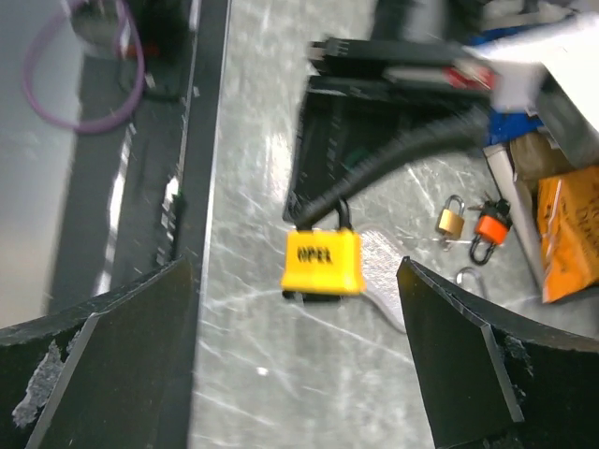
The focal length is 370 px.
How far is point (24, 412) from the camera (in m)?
0.06
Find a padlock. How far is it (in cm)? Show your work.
Position in the image: (323, 259)
Opposite edges: (286, 247), (360, 247)
Size in the image = 360 - 286 = 74 px
True size ≈ 4.4 cm
Depth = focal length * true size / size in the image = 370 * 4.4 / 74 = 22.0 cm
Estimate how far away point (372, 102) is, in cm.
19.8
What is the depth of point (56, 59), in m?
0.44
